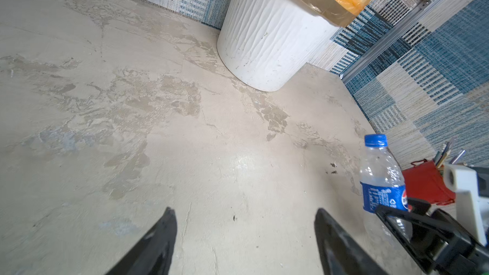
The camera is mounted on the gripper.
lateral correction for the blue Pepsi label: right
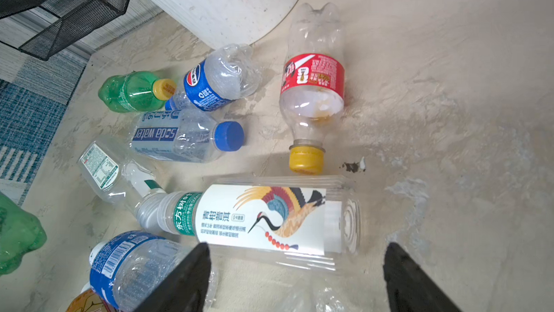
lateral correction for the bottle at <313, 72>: right
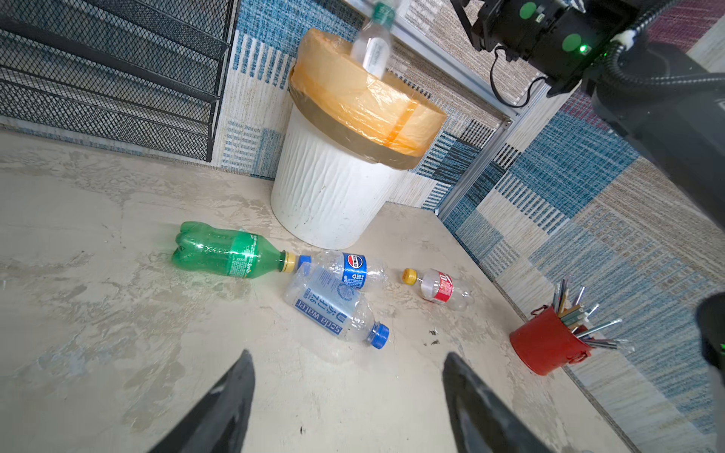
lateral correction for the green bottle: left
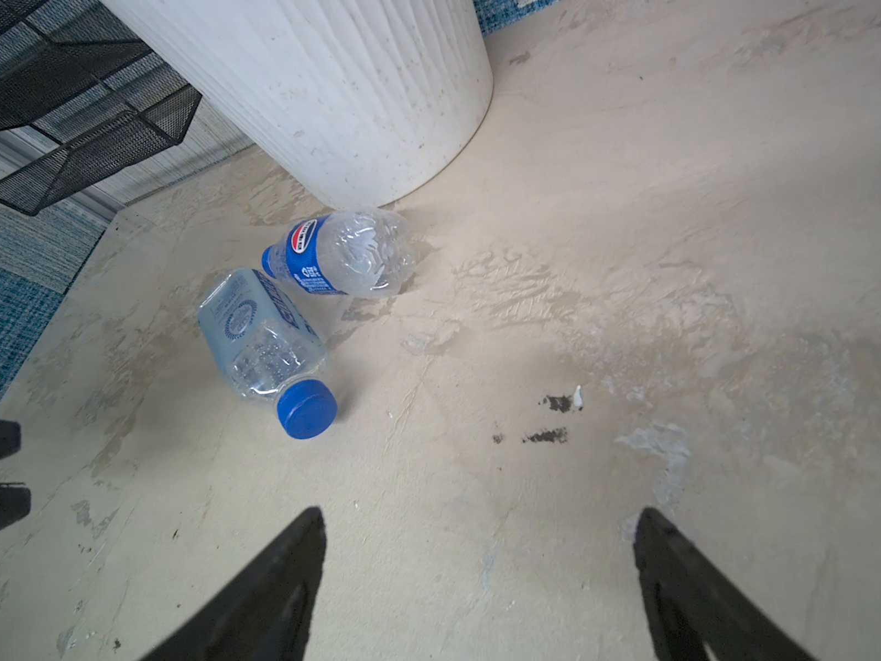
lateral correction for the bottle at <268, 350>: left
